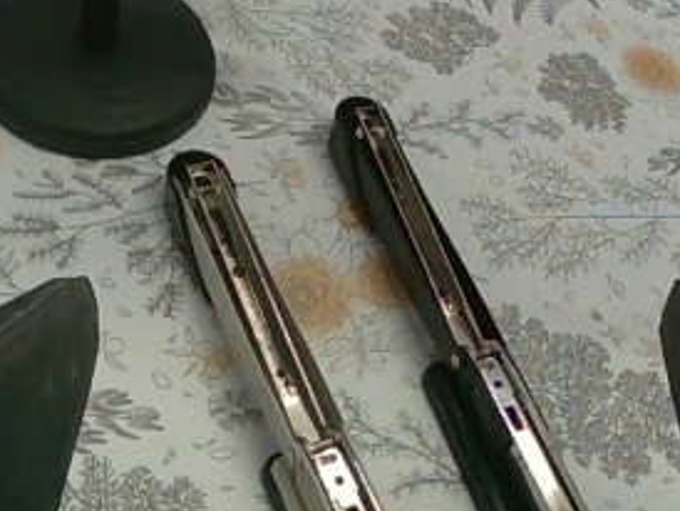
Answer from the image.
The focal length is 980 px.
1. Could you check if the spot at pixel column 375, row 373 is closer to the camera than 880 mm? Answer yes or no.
Yes.
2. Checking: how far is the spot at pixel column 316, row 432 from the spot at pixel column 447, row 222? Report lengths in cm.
14.9 cm.
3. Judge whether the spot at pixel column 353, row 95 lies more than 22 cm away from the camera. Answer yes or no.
Yes.
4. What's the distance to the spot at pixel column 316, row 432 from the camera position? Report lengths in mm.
373 mm.
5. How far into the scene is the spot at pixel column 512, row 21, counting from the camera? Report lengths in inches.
22.6 in.
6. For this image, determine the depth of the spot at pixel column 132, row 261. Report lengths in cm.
42.3 cm.
